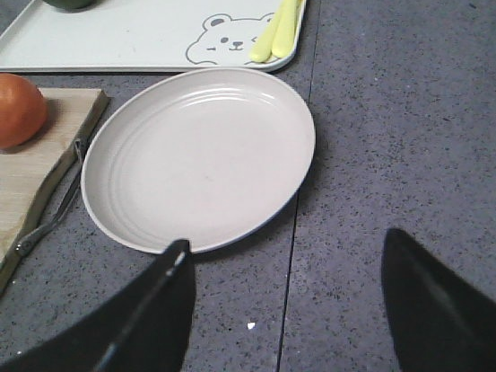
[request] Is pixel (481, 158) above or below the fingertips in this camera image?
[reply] Above
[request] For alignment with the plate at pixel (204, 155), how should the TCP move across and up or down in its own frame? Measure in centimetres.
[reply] 7.7 cm left, 7.7 cm down
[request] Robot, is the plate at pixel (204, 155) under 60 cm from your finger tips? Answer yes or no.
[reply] Yes
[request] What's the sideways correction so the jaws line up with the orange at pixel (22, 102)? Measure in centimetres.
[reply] 23.9 cm left
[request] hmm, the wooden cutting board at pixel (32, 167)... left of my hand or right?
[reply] Left
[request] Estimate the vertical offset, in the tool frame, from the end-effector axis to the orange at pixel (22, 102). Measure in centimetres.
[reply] 3.3 cm down
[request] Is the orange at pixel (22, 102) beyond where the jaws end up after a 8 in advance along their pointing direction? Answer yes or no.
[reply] Yes
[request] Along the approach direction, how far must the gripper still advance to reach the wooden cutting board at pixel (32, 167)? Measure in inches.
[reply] About 10.6 in
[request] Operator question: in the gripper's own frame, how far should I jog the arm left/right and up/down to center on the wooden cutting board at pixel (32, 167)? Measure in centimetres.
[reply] 23.2 cm left, 8.8 cm down
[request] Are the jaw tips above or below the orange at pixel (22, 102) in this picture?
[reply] Below
